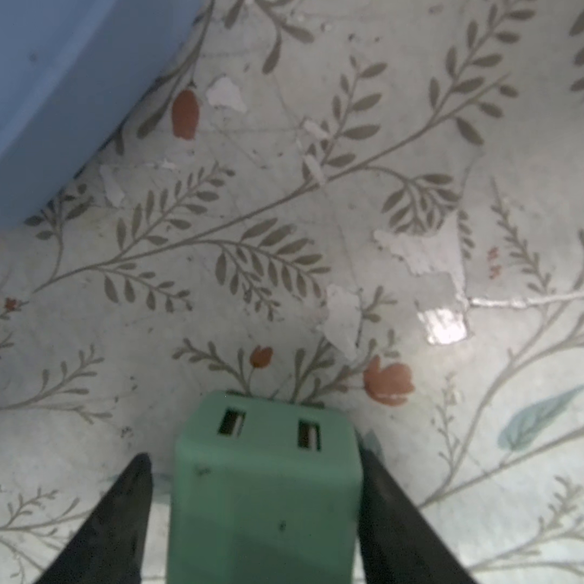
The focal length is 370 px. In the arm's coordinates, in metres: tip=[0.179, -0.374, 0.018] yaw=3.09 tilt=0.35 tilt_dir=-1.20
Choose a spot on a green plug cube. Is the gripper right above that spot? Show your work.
Green plug cube: at (267, 480)
Where the gripper would land: (249, 476)
Error right in the picture ≈ 0.006 m
Error up in the picture ≈ 0.012 m
Picture right, in the arm's axes = (cos(yaw), sin(yaw)) = (cos(3.09), sin(3.09)) = (-0.999, 0.052)
Picture up, in the arm's axes = (-sin(yaw), cos(yaw)) = (-0.052, -0.999)
Move = error right * picture right + error up * picture up = 0.006 * (-0.999, 0.052) + 0.012 * (-0.052, -0.999) = (-0.007, -0.012) m
Goal = tip + move = (0.179, -0.374) + (-0.007, -0.012) = (0.172, -0.386) m
Length of the move = sqrt((-0.007)^2 + (-0.012)^2) = 0.014 m
Lined up (within 0.02 m)? 0.014 < 0.02, so yes
